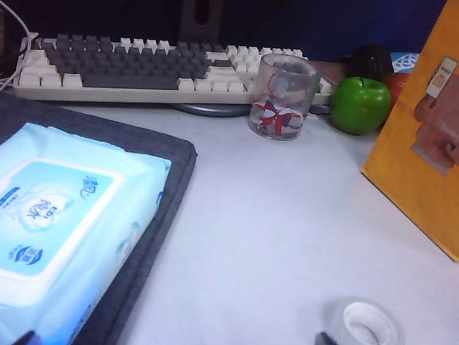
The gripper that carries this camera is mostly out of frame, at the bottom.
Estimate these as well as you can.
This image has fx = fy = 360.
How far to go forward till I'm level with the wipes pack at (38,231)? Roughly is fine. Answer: 97 mm.
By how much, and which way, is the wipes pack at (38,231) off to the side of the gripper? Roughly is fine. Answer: 85 mm left.
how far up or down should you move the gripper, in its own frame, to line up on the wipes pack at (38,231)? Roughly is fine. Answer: 35 mm down.
